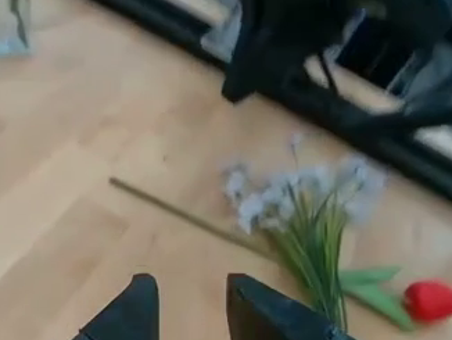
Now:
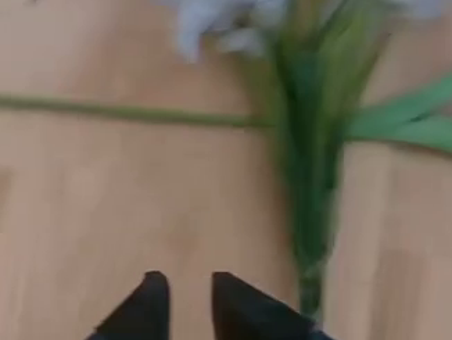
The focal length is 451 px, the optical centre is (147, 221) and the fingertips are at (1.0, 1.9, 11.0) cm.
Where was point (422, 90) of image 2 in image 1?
[365, 271]
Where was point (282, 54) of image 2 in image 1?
[295, 230]
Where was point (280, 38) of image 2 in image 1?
[292, 224]
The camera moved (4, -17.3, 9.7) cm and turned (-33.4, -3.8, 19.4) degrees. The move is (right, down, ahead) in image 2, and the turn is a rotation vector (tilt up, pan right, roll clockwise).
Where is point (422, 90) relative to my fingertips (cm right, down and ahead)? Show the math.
Match in image 1: (365, 271)
Lens distortion: small
With the camera's turn undone = (365, 271) rotated by (33.4, 3.8, -19.4) degrees = (400, -113)
Disparity in y = -113 − 90 = -203 px
Pixels from centre = -113 − 221 = -334 px
Depth = (focal length × move down − pixels from centre × move ahead) ÷ disparity = (451 × (-17.3) − (-334) × 9.7) ÷ (-203) = (-7802.3 − (-3239.8)) ÷ (-203) = -4562.5 ÷ (-203) = 22.5 cm
Right of the camera ≈ 13.9 cm
Down from the camera ≈ -6.6 cm
Offset = (right, down, depth) − fingertips = (13.9, -6.6, 22.5) − (1.0, 1.9, 11.0) = (12.9, -8.5, 11.5) cm
Is that point where the fingertips would close? no
